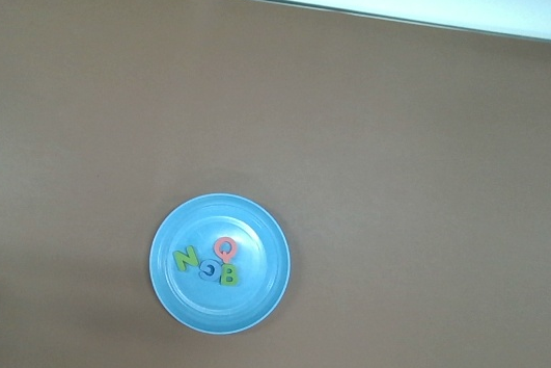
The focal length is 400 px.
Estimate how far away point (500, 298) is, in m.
0.572
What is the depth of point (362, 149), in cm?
57.9
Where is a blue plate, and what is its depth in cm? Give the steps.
Pixel: (198, 305)
Edge pixels: (170, 214), (269, 313)
Span in pixels = sqrt((269 - 170)**2 + (313 - 214)**2) = 140 px
Actual span ~ 19.8 cm
Distance = focal length * actual span / span in pixels = 400 * 19.8 / 140 = 56.6 cm
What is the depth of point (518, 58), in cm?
57.0
